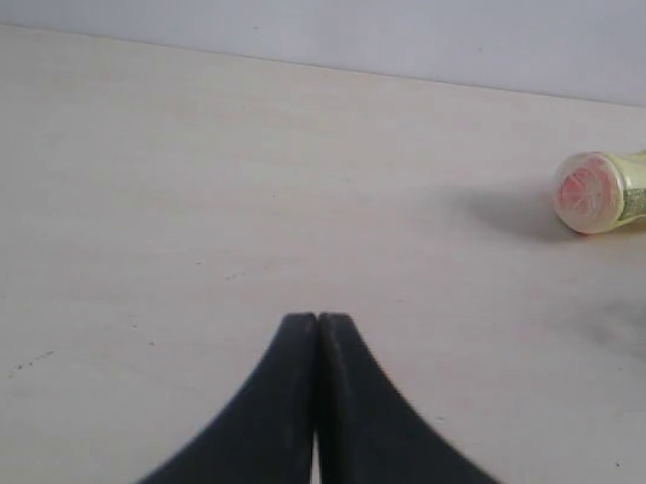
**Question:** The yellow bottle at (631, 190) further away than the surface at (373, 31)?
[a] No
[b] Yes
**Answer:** [a]

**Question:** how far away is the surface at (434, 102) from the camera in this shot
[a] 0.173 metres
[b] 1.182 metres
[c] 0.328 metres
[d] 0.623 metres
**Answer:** [d]

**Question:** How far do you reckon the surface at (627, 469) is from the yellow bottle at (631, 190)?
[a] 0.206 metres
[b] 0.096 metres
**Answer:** [a]

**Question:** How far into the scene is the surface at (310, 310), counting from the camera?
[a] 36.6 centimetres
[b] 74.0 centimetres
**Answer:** [a]

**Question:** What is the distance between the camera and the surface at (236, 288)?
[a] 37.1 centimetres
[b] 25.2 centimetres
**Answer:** [a]

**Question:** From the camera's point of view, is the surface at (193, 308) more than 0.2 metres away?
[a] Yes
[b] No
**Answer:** [a]

